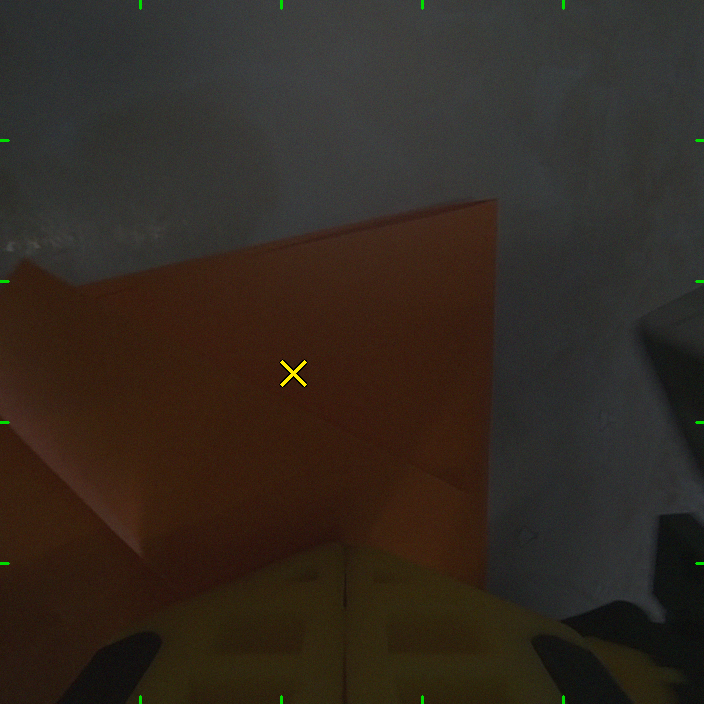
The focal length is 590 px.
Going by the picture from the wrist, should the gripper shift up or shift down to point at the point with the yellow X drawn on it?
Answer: up
